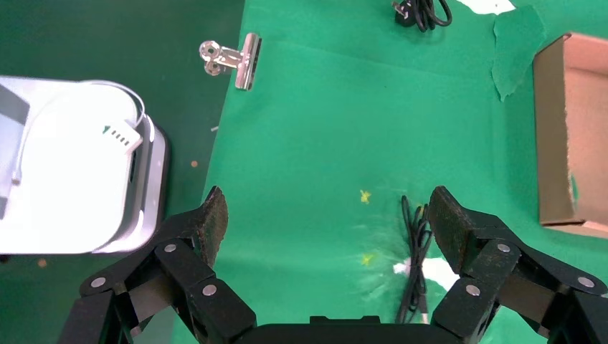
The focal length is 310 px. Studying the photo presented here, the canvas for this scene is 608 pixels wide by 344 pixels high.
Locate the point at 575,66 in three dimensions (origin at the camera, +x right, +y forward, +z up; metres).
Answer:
(0.401, 0.461, 0.163)

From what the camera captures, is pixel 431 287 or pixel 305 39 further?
pixel 305 39

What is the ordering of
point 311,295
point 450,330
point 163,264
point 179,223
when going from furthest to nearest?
point 311,295 > point 179,223 > point 163,264 > point 450,330

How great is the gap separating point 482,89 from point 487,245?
1.397 feet

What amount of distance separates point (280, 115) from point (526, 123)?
1.147ft

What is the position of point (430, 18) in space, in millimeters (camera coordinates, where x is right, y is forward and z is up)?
(176, 438, 222)

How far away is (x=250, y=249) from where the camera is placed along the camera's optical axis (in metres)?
0.34

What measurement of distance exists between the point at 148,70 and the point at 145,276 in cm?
47.4

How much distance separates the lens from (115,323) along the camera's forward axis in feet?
0.26

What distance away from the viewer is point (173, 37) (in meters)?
0.50

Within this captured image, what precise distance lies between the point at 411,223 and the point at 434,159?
9.3 cm

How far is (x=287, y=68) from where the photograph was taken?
0.41 metres

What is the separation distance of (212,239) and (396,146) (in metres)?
0.33

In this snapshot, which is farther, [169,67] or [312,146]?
[169,67]

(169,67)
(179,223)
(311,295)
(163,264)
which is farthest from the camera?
(169,67)

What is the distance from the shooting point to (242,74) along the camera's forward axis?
0.36 metres

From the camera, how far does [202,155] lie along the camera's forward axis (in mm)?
454

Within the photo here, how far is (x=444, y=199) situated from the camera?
0.13 metres

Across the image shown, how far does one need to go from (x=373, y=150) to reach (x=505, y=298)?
1.002ft

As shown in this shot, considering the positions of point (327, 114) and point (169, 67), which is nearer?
point (327, 114)

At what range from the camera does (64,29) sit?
47.7 centimetres

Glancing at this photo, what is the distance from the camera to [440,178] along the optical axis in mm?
398

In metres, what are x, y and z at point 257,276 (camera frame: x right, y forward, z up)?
(-0.052, 0.333, -0.108)
